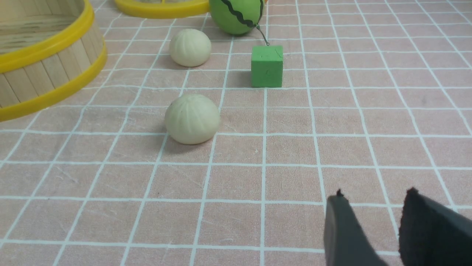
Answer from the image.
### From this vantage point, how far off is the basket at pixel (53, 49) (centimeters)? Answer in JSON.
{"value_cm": 36.6}

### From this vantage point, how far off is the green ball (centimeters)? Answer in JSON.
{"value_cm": 45.0}

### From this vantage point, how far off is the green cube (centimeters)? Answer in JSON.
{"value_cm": 38.5}

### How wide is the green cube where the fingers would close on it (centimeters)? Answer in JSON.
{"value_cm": 3.6}

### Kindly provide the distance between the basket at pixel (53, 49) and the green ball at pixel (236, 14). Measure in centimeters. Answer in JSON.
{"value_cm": 22.6}

